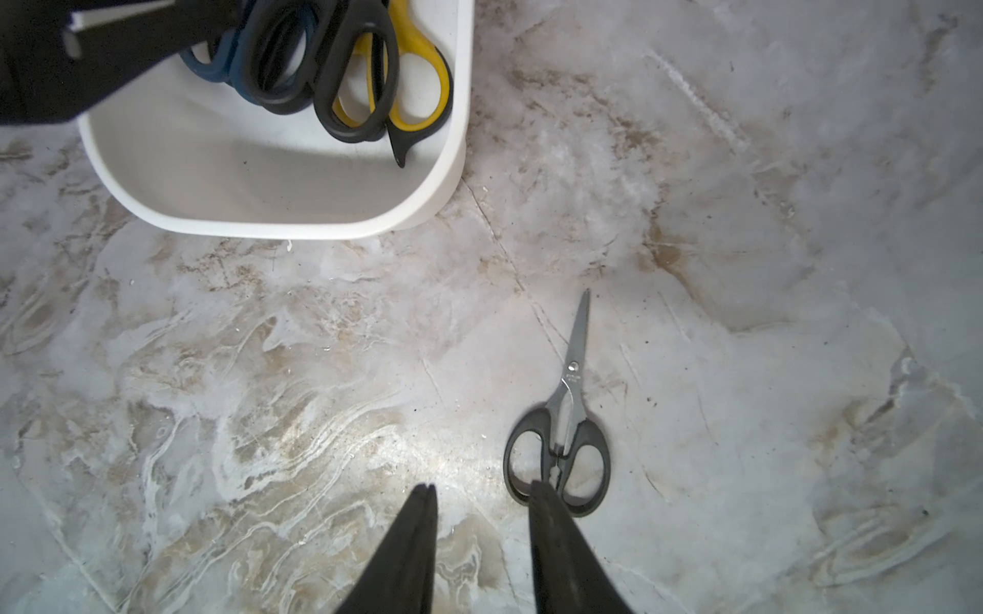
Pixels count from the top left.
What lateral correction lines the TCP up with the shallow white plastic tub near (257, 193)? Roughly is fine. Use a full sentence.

The sideways correction needed to align the end effector with the shallow white plastic tub is 14 centimetres to the left.

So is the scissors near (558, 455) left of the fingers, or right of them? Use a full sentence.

To center on the scissors near (558, 455), the arm must translate right.

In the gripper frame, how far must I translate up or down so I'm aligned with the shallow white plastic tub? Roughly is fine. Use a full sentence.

Aligning the fingers with the shallow white plastic tub, as seen in the wrist camera, takes a vertical move of 5 centimetres up.

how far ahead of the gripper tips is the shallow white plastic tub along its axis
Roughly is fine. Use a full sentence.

The approach-axis offset between the TCP and the shallow white plastic tub is 15 centimetres.

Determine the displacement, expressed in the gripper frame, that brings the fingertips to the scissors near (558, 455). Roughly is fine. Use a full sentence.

In the end effector's own frame, reaching the scissors near (558, 455) takes a move of 4 centimetres to the right, 7 centimetres down and 8 centimetres forward.

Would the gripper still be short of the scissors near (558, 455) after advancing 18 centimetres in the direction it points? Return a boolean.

false

